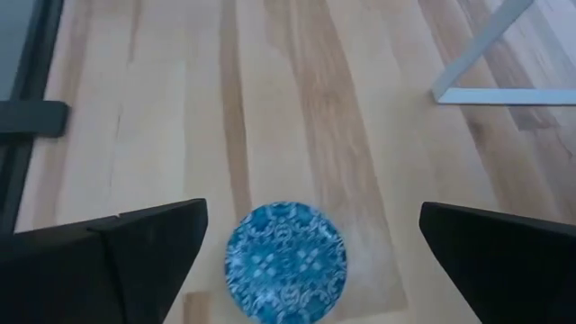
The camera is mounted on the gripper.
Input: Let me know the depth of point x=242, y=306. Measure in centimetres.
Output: 13.7 cm
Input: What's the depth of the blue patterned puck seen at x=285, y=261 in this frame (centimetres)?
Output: 14.5 cm
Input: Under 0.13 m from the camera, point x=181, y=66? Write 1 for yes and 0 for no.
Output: 0
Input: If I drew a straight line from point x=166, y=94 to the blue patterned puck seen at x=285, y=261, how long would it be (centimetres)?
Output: 16.2 cm
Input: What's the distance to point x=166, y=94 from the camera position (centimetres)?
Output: 22.8 cm
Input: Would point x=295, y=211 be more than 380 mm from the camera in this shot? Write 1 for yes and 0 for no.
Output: 0
